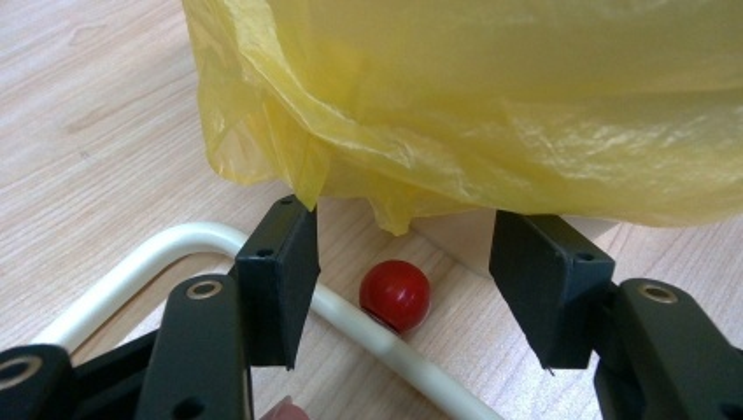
Guess how far the yellow plastic bag located at [573, 135] is from the lens. [m]

About 0.067 metres.

Measure the width of the red ball located at [395, 289] from the image. [m]

My estimate is 0.024 metres.

I want to know how far the red ball located at [395, 289] is from the camera. [m]

About 0.128 metres.

Give me the direct distance from the yellow plastic bag located at [573, 135] to the white tube located at [191, 238]. [m]

approx 0.125 metres

I want to know how far the white tube located at [191, 238] is from the camera. [m]

I'd say 0.137 metres.

